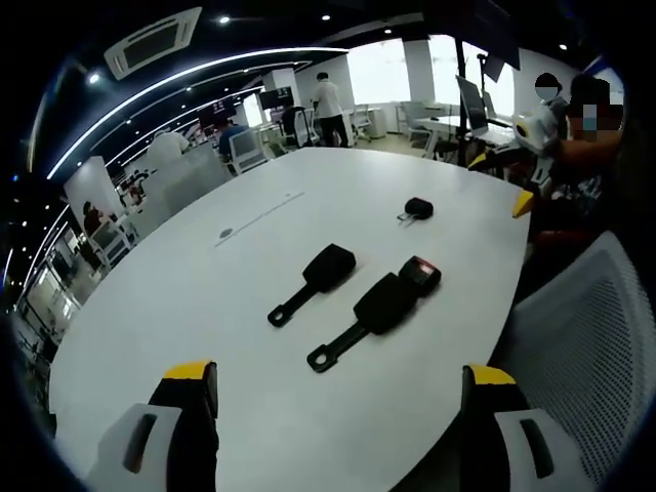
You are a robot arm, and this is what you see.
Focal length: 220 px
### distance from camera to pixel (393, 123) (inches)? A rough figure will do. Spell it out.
One hundred forty-seven inches

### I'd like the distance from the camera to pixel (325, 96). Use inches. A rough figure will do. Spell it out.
One hundred one inches

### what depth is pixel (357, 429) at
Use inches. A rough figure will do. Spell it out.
Seven inches

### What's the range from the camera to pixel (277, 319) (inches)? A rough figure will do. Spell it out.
Eleven inches

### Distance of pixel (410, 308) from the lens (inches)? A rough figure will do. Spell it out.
Ten inches

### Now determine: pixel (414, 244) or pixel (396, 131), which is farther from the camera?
Pixel (396, 131)

